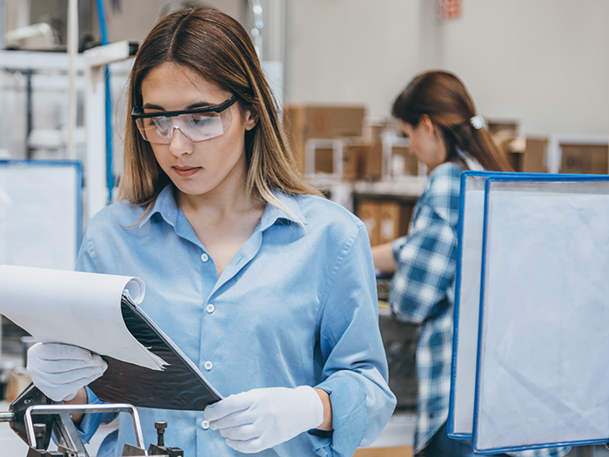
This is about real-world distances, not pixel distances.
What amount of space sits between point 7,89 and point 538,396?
2121 millimetres

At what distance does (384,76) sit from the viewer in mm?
7567

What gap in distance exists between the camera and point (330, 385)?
123 centimetres

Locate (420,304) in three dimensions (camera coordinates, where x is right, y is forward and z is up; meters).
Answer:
(0.32, 2.33, -0.21)

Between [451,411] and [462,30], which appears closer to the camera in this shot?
[451,411]

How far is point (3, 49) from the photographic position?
2.95 meters

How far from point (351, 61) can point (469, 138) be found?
5.56 m

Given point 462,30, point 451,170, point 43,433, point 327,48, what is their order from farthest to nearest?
1. point 327,48
2. point 462,30
3. point 451,170
4. point 43,433

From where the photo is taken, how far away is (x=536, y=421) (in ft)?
4.42

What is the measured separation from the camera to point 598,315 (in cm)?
134

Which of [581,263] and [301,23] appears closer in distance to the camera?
[581,263]

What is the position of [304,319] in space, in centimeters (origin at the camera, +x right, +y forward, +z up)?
(0, 126, -14)

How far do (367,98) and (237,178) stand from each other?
6.51m

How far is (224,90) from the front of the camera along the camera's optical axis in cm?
126

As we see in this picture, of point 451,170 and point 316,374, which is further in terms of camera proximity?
point 451,170

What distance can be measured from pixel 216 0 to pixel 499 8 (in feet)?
9.37

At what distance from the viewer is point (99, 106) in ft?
6.66

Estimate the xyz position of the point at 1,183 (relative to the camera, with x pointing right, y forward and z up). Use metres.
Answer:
(-0.87, 2.38, 0.13)

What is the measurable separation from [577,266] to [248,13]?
702cm

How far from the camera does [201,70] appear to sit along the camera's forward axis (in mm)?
1230

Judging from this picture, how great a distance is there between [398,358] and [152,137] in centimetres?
168

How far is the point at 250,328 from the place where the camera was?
124cm

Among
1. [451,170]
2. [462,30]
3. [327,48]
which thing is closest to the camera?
[451,170]
